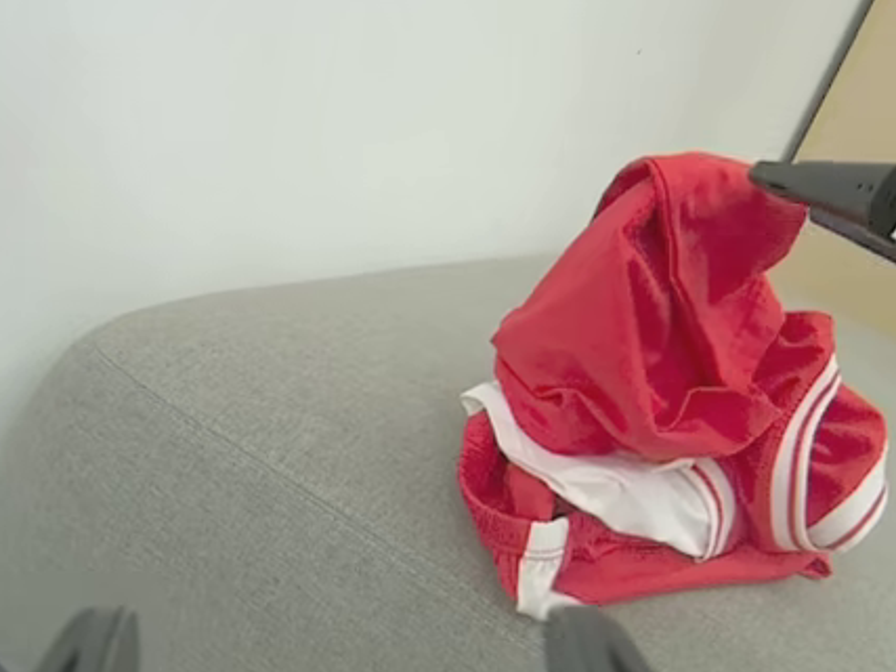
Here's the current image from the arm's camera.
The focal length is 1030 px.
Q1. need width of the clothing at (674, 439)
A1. Around 17.3 cm across.

